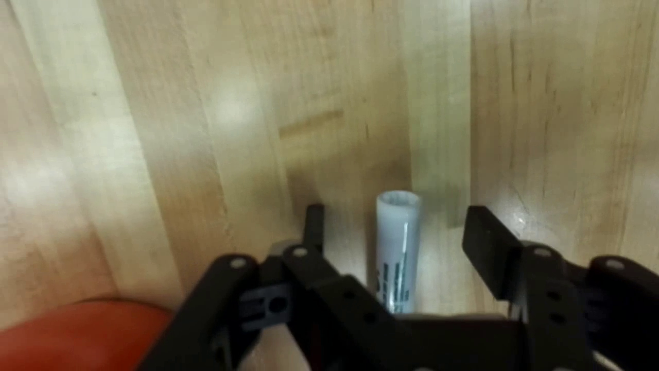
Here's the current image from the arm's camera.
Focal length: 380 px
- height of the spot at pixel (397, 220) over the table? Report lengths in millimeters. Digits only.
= 17
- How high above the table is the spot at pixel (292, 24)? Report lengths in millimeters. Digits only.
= 0
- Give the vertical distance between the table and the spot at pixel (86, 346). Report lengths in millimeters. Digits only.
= 42
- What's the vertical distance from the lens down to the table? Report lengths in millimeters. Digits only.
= 152
